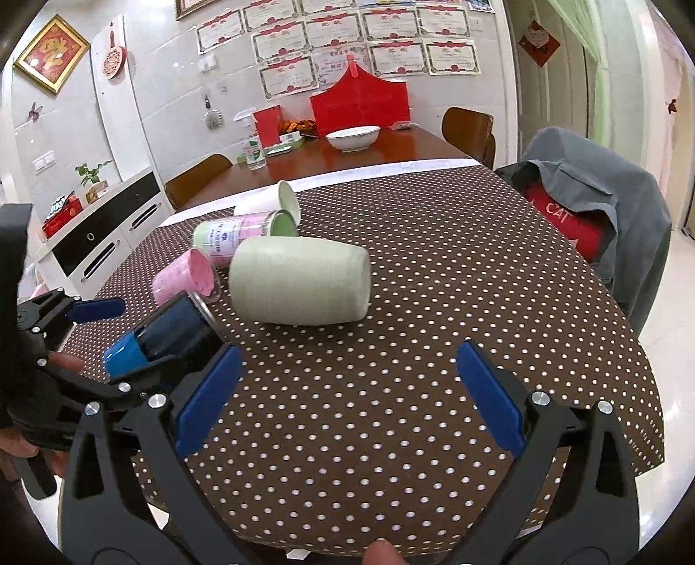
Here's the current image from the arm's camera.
range to the pink cup at <185, 278> (millimeters): 250
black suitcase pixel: Not in the image
pixel <556, 200> camera depth (millimeters): 485
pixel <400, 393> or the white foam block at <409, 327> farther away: No white foam block in this image
pixel of the table: <435, 304>
